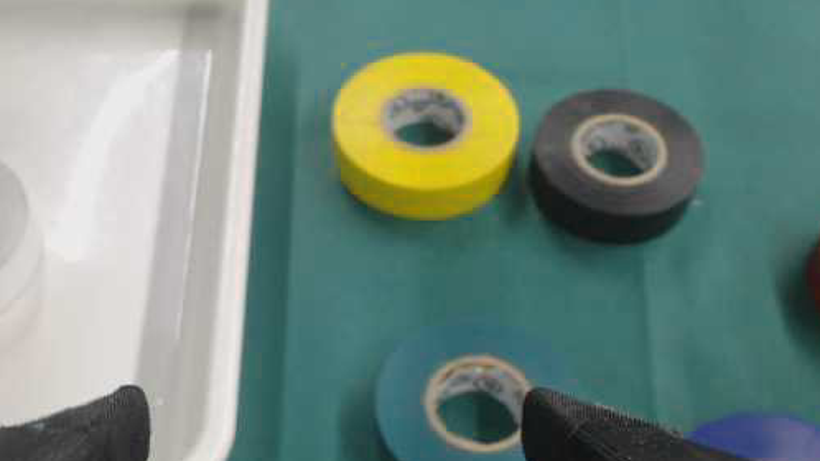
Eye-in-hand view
How much is the width of the black tape? Roughly is fine. Write numbers in words.
sixty-six millimetres

Can you tell how far the black tape is from the camera? Roughly is fine. Write numbers in words.
three hundred ninety-six millimetres

